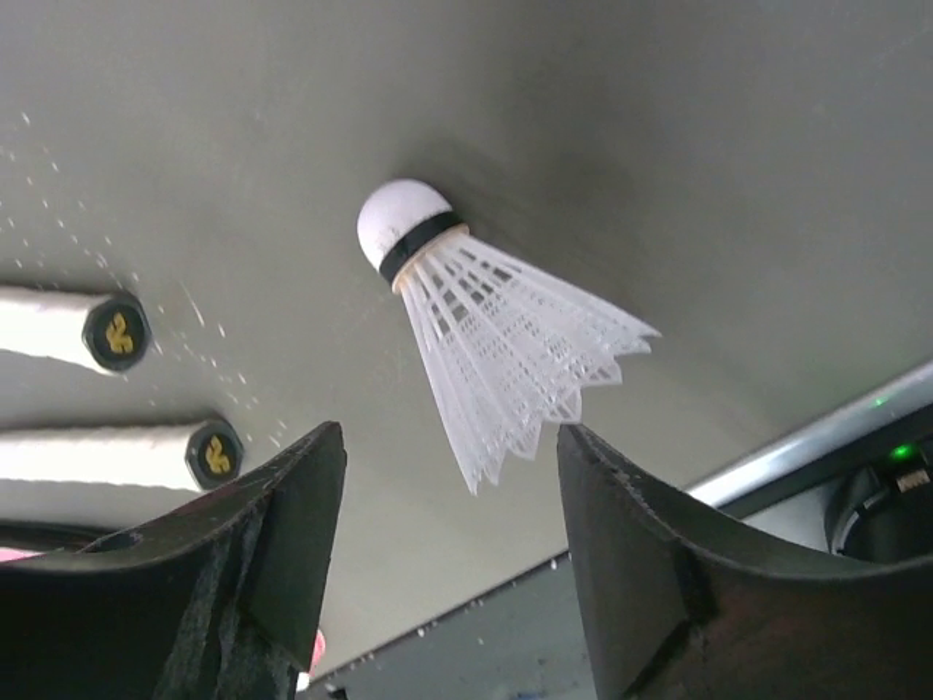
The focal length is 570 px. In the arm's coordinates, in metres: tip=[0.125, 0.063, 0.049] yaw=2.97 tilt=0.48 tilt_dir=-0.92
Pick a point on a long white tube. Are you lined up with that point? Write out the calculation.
Long white tube: pixel (98, 334)
Going straight down, the gripper lands at: (501, 352)
Gap right in the picture ≈ -0.152 m
Gap up in the picture ≈ -0.014 m (as if seen from straight overhead; perspective puts the point's pixel above the landing spot)
Picture right, in the arm's axes = (cos(yaw), sin(yaw)) = (cos(2.97), sin(2.97)) = (-0.985, 0.171)
Picture up, in the arm's axes = (-sin(yaw), cos(yaw)) = (-0.171, -0.985)
Move = gap right · picture right + gap up · picture up = -0.152 · (-0.985, 0.171) + (-0.014) · (-0.171, -0.985) = (0.152, -0.012) m
New position = tip + move = (0.125, 0.063) + (0.152, -0.012) = (0.277, 0.051) m
Length of the move = √(0.152² + (-0.012)²) = 0.152 m
Lined up (within 0.02 m)? 0.152 ≥ 0.02, so no
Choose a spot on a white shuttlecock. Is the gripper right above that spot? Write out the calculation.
White shuttlecock: pixel (513, 339)
Going straight down, the gripper lands at: (501, 352)
Gap right in the picture ≈ 0.013 m
Gap up in the picture ≈ 0.028 m
Picture right, in the arm's axes = (cos(yaw), sin(yaw)) = (cos(2.97), sin(2.97)) = (-0.985, 0.171)
Picture up, in the arm's axes = (-sin(yaw), cos(yaw)) = (-0.171, -0.985)
Move = gap right · picture right + gap up · picture up = 0.013 · (-0.985, 0.171) + 0.028 · (-0.171, -0.985) = (-0.018, -0.025) m
New position = tip + move = (0.125, 0.063) + (-0.018, -0.025) = (0.107, 0.038) m
Length of the move = √((-0.018)² + (-0.025)²) = 0.031 m
Lined up (within 0.02 m)? 0.031 ≥ 0.02, so no
